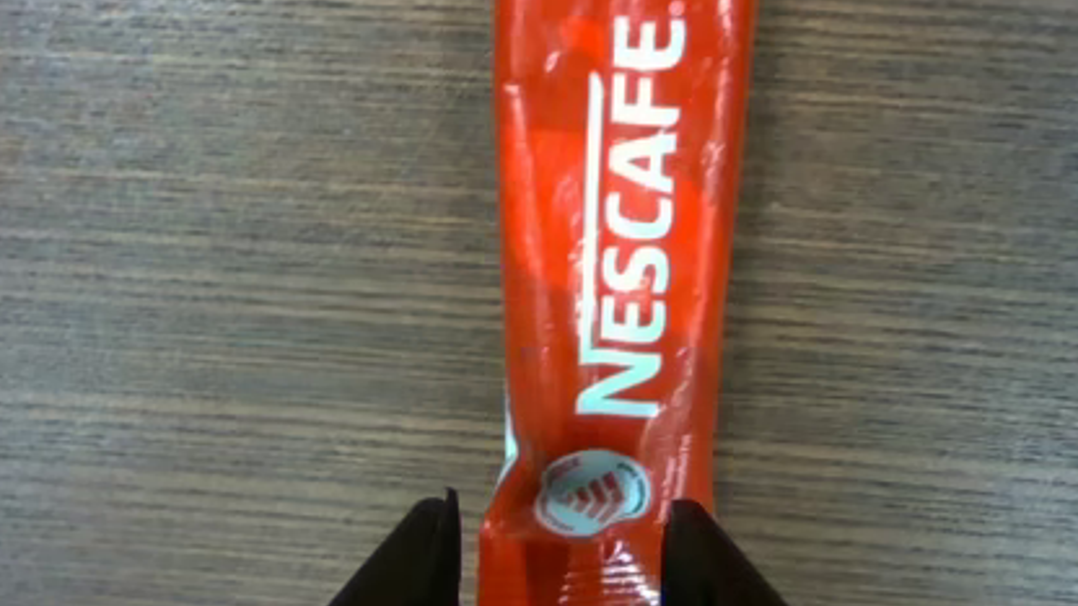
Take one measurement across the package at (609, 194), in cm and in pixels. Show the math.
True span ≈ 2.6 cm
Edges: (502, 192), (735, 197)
Apparent span = √((735 - 502)² + (197 - 192)²) = 233 px
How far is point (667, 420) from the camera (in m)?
0.10
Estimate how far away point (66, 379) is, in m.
0.12
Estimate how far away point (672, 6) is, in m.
0.09
